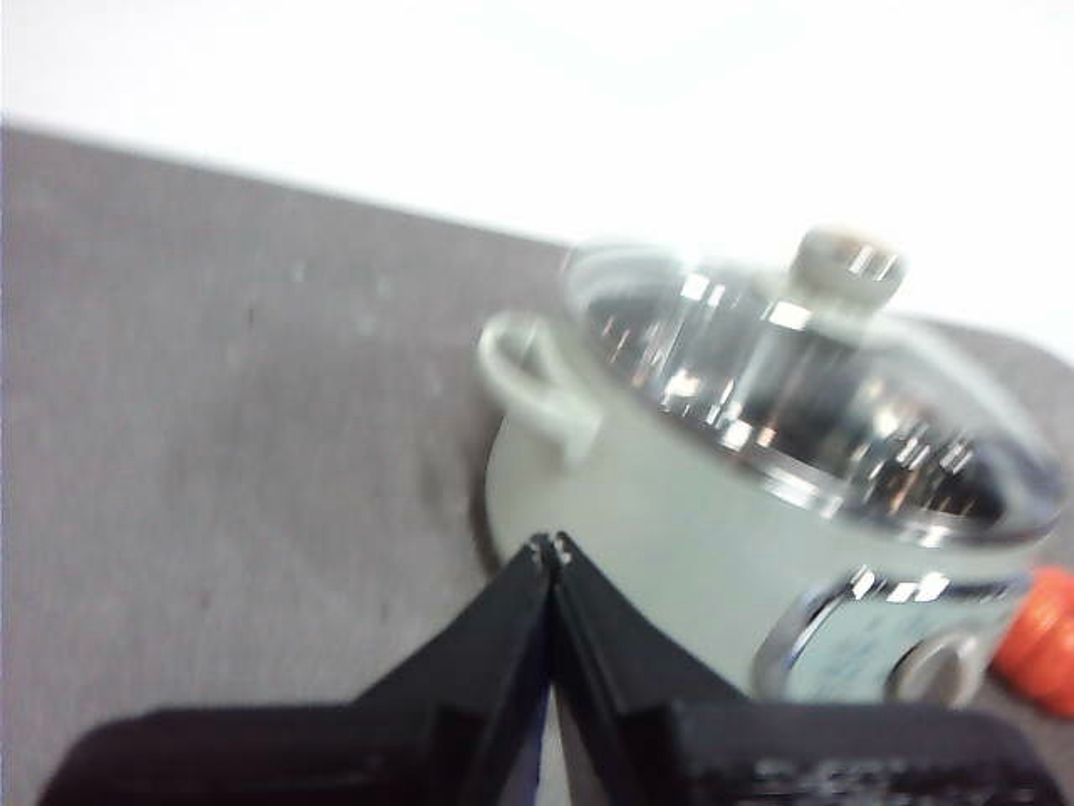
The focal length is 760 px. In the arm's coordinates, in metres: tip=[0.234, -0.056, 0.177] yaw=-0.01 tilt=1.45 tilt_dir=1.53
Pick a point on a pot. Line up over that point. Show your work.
Pot: pixel (740, 502)
Going straight down, the gripper lands: below the image
Offset right in the image ≈ 0.081 m
Offset up in the image ≈ 0.110 m
Image right, in the arm's axes = (cos(yaw), sin(yaw)) = (cos(-0.01), sin(-0.01)) = (1.000, -0.010)
Image up, in the arm's axes = (-sin(yaw), cos(yaw)) = (0.010, 1.000)
Move = offset right * image right + offset up * image up = 0.081 * (1.000, -0.010) + 0.110 * (0.010, 1.000) = (0.082, 0.109) m
Target = tip + move = (0.234, -0.056) + (0.082, 0.109) = (0.316, 0.053) m
Distance to move = sqrt(0.082^2 + 0.109^2) = 0.136 m
Lined up already (within 0.02 m)? 0.136 >= 0.02, so no
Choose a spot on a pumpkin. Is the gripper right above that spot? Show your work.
Pumpkin: pixel (1044, 637)
Going straight down, the gripper lands: below the image
Offset right in the image ≈ 0.311 m
Offset up in the image ≈ 0.196 m
Image right, in the arm's axes = (cos(yaw), sin(yaw)) = (cos(-0.01), sin(-0.01)) = (1.000, -0.010)
Image up, in the arm's axes = (-sin(yaw), cos(yaw)) = (0.010, 1.000)
Move = offset right * image right + offset up * image up = 0.311 * (1.000, -0.010) + 0.196 * (0.010, 1.000) = (0.313, 0.193) m
Target = tip + move = (0.234, -0.056) + (0.313, 0.193) = (0.547, 0.137) m
Distance to move = sqrt(0.313^2 + 0.193^2) = 0.368 m
Lined up (within 0.02 m)? 0.368 >= 0.02, so no
